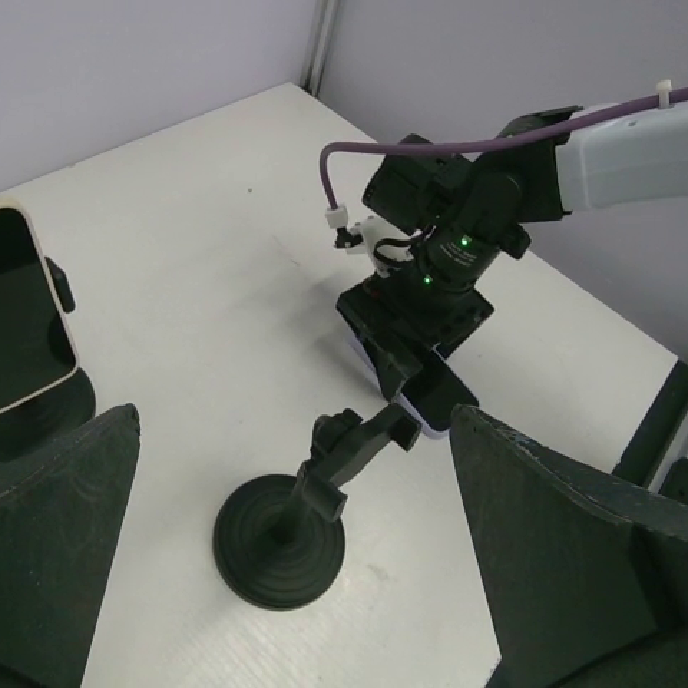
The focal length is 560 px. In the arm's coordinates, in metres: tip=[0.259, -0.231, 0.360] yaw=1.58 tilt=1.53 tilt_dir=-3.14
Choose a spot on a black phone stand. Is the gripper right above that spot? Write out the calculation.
Black phone stand: at (2, 437)
Going straight down, the gripper lands at: (209, 648)
Offset right in the image ≈ -0.190 m
Offset up in the image ≈ 0.149 m
Image right, in the arm's axes = (cos(yaw), sin(yaw)) = (cos(1.58), sin(1.58)) = (-0.009, 1.000)
Image up, in the arm's axes = (-sin(yaw), cos(yaw)) = (-1.000, -0.009)
Move = offset right * image right + offset up * image up = -0.190 * (-0.009, 1.000) + 0.149 * (-1.000, -0.009) = (-0.147, -0.191) m
Target = tip + move = (0.259, -0.231) + (-0.147, -0.191) = (0.112, -0.422) m
Distance to move = sqrt((-0.147)^2 + (-0.191)^2) = 0.241 m
Lined up (within 0.02 m)? 0.241 >= 0.02, so no
